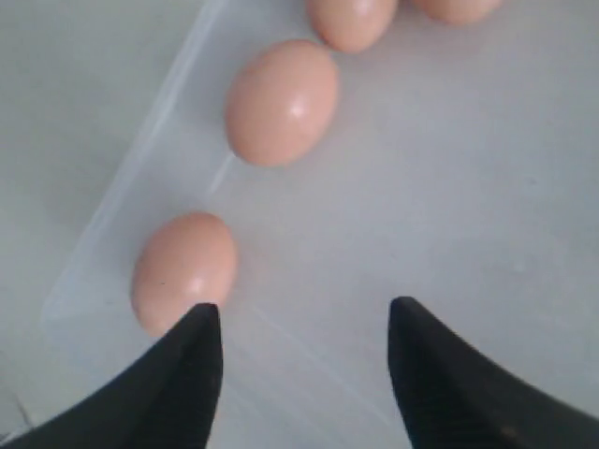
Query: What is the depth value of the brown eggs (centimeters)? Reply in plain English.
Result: The brown eggs sit about 18.4 centimeters away.
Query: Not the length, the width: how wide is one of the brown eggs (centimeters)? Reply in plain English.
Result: It measures about 4.7 centimeters.
